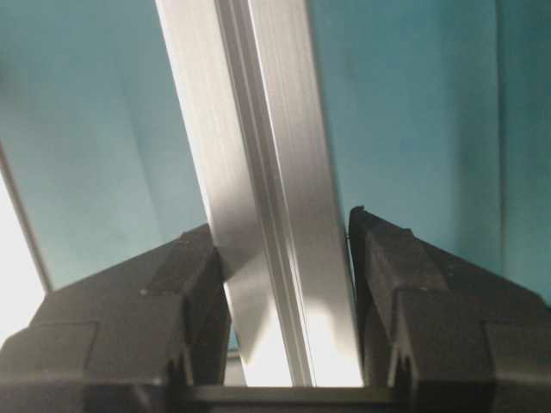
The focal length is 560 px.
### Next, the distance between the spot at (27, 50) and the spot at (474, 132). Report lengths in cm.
39.3 cm.

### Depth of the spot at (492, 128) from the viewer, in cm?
49.2 cm.

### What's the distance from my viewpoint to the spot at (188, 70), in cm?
11.6 cm.

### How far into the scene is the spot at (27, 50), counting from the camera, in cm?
47.3 cm.

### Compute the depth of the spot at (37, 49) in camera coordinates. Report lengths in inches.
18.6 in.

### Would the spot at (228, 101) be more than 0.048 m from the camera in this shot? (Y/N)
Y.

